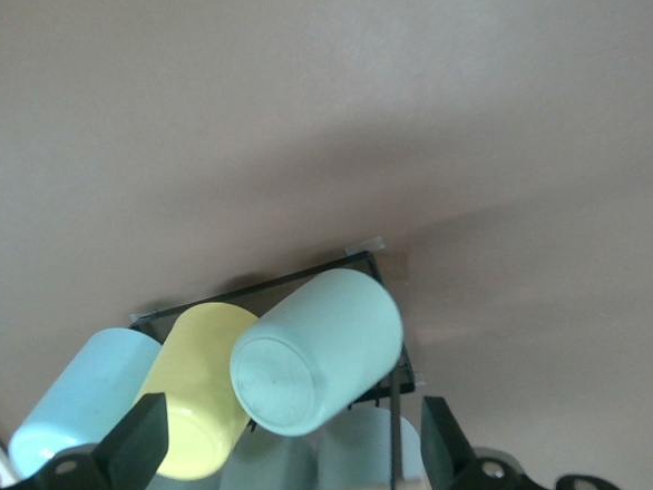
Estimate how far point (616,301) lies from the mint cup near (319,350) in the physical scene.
A straight line from the mint cup near (319,350) to point (616,301) would be 27.1 cm long.
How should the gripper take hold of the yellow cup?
Gently by its sides, without knocking its neighbours
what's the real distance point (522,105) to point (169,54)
From point (522,105) to point (169,54) it is 25.5 cm.
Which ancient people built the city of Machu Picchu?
Machu Picchu was built by the Inca.
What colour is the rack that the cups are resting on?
The rack is black.
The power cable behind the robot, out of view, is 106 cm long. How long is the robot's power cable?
106 cm
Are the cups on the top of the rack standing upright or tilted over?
Tilted over
